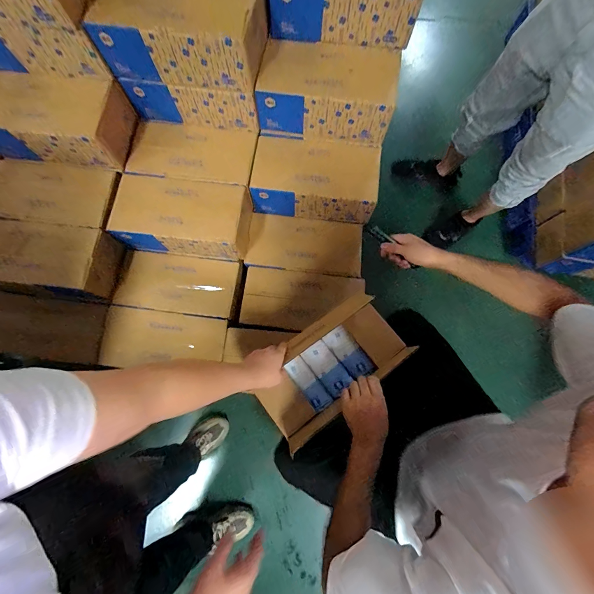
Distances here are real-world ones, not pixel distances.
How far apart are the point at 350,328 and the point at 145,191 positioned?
0.634m

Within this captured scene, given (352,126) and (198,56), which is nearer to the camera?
(198,56)

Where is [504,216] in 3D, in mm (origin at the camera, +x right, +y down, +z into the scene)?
(780, -301, 1120)

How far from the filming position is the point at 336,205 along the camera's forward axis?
778 mm

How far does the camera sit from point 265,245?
0.839 m

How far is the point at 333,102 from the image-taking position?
2.245ft

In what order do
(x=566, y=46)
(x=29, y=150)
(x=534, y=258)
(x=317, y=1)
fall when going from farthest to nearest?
(x=534, y=258), (x=29, y=150), (x=317, y=1), (x=566, y=46)

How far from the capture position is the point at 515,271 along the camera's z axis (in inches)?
23.37

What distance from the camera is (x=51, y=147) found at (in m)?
0.721

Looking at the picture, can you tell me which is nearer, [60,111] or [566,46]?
[566,46]

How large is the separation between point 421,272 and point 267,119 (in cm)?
56.6

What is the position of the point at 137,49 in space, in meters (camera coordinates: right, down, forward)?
(-0.339, -0.525, 0.632)

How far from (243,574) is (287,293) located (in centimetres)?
56.7

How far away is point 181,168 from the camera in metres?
0.789

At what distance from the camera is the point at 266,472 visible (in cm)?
109.3

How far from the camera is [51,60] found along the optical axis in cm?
65.1

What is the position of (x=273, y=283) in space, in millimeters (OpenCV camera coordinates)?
(-65, -38, 822)

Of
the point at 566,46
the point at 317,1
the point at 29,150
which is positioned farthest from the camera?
the point at 29,150

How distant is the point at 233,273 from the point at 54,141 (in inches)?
20.37

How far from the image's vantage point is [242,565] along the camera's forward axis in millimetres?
427

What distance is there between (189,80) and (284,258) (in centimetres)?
46.1

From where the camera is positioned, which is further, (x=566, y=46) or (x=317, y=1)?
(x=317, y=1)

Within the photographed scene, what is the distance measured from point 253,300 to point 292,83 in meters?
0.535
